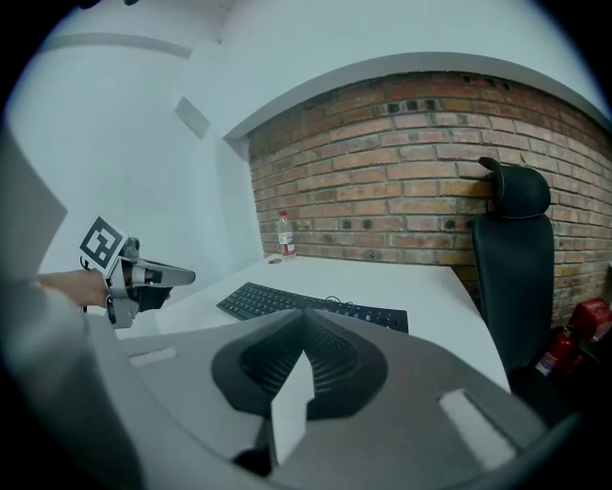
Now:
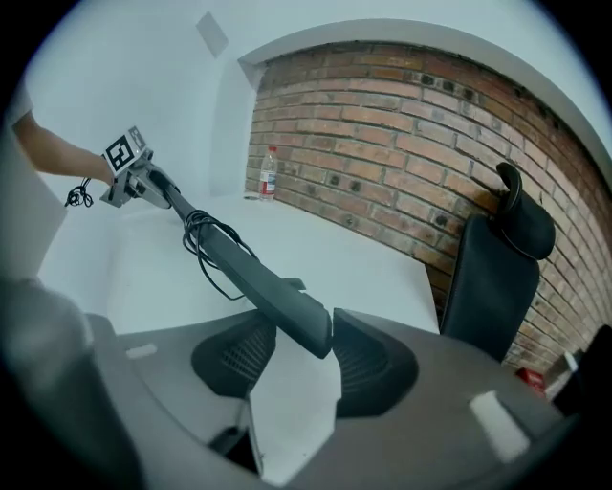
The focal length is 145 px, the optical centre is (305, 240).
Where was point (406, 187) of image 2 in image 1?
[410, 209]
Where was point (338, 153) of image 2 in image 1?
[342, 201]
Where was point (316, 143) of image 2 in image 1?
[319, 197]
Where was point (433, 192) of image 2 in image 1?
[434, 204]
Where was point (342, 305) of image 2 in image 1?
hidden
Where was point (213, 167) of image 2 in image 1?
[232, 242]
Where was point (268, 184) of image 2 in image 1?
[288, 245]
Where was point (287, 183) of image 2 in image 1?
[304, 238]
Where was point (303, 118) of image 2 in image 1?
[300, 178]
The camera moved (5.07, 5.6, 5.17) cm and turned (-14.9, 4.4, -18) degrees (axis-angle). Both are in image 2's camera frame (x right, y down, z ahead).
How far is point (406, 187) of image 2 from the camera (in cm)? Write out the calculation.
Same point in image 1: (410, 209)
Lens distortion: too large to triangulate
Estimated depth ≈ 36.4 cm
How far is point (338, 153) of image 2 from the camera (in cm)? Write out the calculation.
Same point in image 1: (342, 201)
Lens distortion: too large to triangulate
Estimated depth ≈ 44.0 cm
